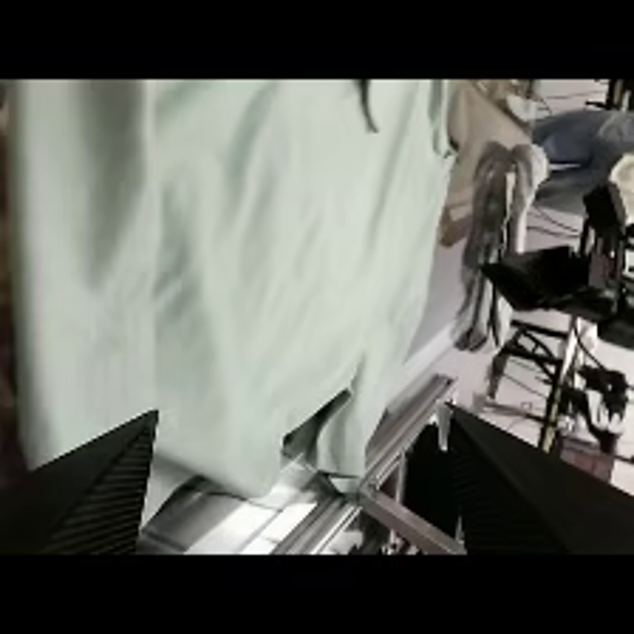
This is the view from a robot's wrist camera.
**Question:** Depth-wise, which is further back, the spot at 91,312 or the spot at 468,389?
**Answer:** The spot at 468,389.

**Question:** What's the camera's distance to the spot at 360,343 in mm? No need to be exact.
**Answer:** 631 millimetres.

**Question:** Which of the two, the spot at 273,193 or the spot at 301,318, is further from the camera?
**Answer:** The spot at 301,318.

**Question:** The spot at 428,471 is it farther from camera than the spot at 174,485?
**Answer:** Yes.

